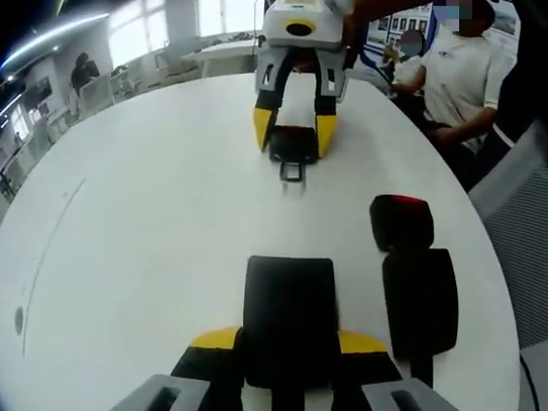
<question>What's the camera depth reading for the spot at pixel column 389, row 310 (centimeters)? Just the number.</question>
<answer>11.4</answer>
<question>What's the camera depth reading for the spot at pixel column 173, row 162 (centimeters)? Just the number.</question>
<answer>23.8</answer>
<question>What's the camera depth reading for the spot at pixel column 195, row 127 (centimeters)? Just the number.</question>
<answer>29.7</answer>
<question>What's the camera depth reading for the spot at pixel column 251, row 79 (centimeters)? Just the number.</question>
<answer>48.5</answer>
